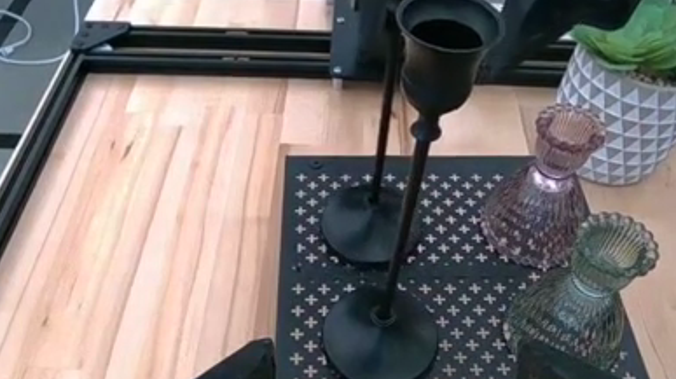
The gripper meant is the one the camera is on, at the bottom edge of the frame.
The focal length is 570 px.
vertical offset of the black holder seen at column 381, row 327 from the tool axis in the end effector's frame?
down 8.7cm
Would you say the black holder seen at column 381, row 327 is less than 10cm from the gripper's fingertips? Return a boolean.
false
